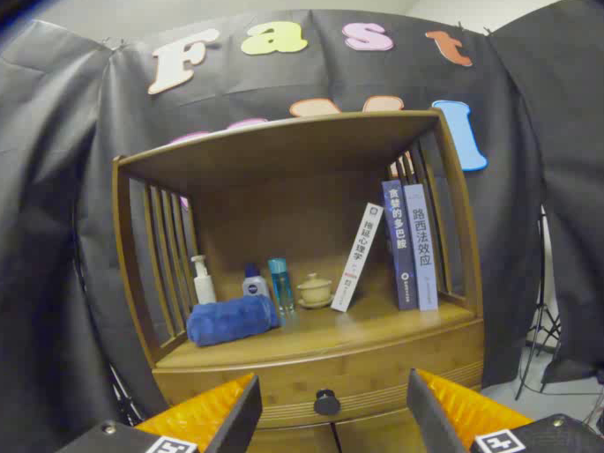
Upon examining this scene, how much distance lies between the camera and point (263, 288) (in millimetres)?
675

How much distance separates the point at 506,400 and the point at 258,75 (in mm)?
1743

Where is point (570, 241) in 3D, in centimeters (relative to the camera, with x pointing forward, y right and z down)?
(75.9, 102.3, 1.6)

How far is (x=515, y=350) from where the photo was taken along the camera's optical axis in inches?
33.05

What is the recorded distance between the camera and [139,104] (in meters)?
0.76

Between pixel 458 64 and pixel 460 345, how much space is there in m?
1.12

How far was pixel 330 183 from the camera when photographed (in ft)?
2.52

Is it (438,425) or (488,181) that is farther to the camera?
(488,181)

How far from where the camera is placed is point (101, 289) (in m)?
0.68

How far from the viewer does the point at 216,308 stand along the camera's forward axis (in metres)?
0.52

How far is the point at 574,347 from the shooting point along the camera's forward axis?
2.278 feet

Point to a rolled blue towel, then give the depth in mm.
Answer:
(231, 319), 505 mm

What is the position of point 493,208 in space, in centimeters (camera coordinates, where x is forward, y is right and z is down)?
(81.1, 62.6, -9.3)

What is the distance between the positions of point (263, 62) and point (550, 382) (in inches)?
76.00

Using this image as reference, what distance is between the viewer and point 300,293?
730 millimetres

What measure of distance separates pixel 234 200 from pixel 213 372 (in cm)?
50.5

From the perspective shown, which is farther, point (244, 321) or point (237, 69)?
point (237, 69)

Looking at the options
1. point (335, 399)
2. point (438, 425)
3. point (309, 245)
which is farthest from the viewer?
point (309, 245)
